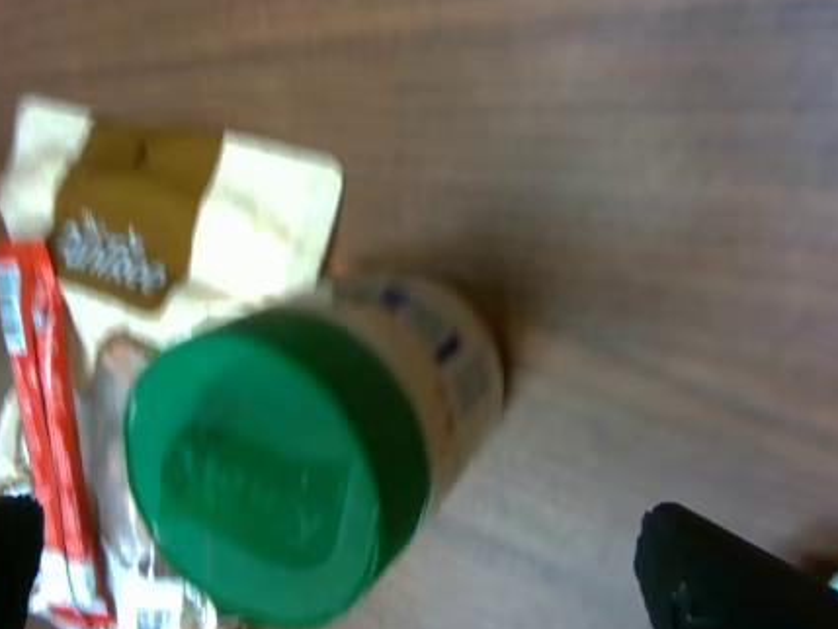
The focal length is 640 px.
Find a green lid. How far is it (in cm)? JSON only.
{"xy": [276, 446], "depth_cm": 11.8}
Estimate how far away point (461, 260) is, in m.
0.184
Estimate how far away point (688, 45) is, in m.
0.146
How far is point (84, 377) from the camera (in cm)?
23.7
